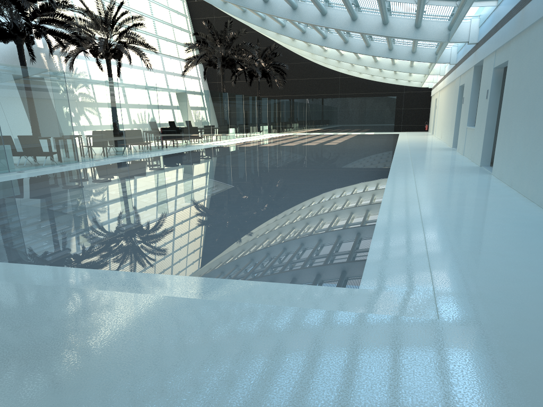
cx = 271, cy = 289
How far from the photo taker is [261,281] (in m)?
3.86

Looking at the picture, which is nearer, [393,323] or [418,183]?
[393,323]

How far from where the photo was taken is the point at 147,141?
18.6m

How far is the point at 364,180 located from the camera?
32.4 feet

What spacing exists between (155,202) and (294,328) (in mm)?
5502

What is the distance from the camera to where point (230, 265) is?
4.31m

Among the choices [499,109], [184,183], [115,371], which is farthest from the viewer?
[499,109]

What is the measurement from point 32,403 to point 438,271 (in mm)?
3142

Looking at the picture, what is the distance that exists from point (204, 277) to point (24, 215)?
13.9ft

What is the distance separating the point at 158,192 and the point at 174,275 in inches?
202

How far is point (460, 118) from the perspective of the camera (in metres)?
18.0

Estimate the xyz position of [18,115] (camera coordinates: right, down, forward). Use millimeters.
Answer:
(-6733, -4621, 12293)

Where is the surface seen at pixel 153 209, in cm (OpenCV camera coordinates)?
(-180, -122, 706)

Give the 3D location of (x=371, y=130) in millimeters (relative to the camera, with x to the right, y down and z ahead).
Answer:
(8038, -12757, 36982)

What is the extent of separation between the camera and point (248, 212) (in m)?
6.74

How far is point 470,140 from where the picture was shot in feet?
45.5

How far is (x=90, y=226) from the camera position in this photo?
6.03 metres

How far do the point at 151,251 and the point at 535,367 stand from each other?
143 inches

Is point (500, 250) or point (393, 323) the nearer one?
point (393, 323)

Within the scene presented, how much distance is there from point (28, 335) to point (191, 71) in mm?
39345

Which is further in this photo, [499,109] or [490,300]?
[499,109]

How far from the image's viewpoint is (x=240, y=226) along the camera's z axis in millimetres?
5851

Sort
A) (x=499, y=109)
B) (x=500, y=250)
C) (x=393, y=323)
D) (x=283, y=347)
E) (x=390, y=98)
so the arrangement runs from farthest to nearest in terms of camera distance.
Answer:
(x=390, y=98)
(x=499, y=109)
(x=500, y=250)
(x=393, y=323)
(x=283, y=347)
